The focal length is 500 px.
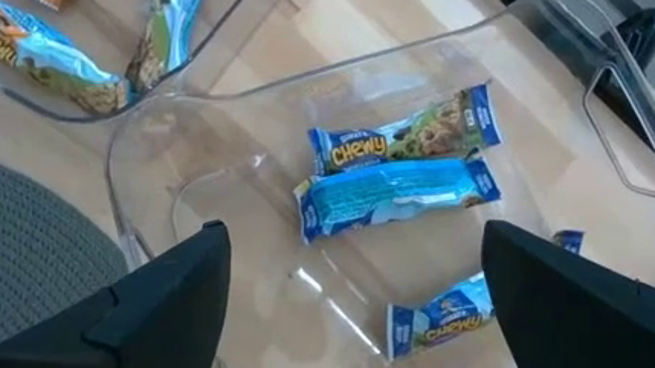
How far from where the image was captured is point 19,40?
0.877ft

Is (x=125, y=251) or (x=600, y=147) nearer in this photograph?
(x=125, y=251)

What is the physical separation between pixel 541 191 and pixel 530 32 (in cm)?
12.3

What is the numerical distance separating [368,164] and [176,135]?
119 millimetres

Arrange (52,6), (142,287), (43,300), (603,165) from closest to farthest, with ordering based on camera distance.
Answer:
(142,287), (43,300), (52,6), (603,165)

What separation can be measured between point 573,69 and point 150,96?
301 mm

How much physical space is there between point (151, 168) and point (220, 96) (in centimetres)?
6.2

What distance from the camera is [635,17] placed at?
1.183 feet

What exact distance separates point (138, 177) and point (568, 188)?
28.4 centimetres

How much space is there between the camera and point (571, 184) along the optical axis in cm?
34.6

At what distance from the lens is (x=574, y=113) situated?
1.182ft

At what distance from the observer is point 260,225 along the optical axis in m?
0.299

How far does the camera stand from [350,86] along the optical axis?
13.06 inches

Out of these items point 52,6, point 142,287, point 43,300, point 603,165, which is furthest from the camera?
point 603,165

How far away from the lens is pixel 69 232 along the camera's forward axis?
276 millimetres

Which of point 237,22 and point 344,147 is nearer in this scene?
point 344,147

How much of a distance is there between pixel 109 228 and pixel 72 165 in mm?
43

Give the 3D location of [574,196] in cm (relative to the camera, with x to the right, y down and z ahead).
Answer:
(17.1, 0.8, 34.4)

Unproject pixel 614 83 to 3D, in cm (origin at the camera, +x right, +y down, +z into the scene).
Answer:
(20.9, -7.4, 35.9)

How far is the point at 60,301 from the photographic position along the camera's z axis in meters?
0.268

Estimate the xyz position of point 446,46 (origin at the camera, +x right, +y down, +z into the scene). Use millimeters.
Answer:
(85, -99, 353)

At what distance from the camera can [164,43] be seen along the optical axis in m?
0.296
